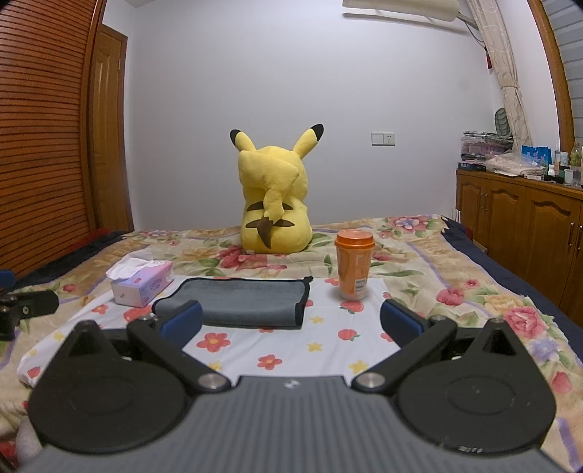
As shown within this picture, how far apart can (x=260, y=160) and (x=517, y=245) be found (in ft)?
4.502

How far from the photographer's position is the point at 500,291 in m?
0.524

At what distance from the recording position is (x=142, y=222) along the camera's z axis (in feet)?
6.626

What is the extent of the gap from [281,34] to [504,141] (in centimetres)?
175.7

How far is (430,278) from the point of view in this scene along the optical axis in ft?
2.136

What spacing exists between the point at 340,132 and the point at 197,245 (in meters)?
1.265

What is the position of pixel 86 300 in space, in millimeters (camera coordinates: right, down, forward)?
(-562, 167, 557)

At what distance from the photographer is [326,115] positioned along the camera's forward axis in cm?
172.6

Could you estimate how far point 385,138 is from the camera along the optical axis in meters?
1.739

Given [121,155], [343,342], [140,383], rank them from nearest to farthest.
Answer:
[140,383]
[343,342]
[121,155]

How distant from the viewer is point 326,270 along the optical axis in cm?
74.9

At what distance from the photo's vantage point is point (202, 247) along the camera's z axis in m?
1.029

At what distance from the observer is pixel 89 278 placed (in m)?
0.655

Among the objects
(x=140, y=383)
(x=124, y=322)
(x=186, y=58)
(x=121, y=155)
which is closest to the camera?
(x=140, y=383)

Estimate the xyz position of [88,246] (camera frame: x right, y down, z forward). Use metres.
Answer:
(-0.825, 0.029, 0.854)

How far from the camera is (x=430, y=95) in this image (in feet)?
5.265

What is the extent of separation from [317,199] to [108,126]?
1725 millimetres

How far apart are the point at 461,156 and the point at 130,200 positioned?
2.683 metres

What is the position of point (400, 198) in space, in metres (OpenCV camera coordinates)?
(0.778, -0.297, 1.853)

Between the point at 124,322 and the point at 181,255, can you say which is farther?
the point at 181,255

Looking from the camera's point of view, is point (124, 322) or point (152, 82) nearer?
point (124, 322)

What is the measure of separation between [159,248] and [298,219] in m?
0.561

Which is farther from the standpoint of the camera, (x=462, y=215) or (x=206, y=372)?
(x=462, y=215)
